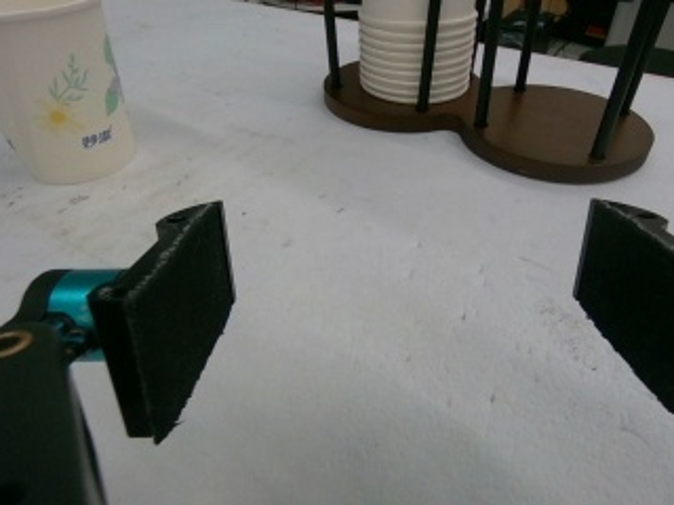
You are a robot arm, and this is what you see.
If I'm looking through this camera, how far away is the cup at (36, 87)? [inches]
Approx. 8.1 inches
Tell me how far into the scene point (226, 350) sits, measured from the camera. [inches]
Approx. 6.1 inches
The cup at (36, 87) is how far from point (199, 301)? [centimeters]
Approx. 17.5 centimeters
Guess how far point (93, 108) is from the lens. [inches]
Approx. 8.8 inches
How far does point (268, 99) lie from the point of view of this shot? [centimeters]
Approx. 31.2 centimeters
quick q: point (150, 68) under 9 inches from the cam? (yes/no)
No
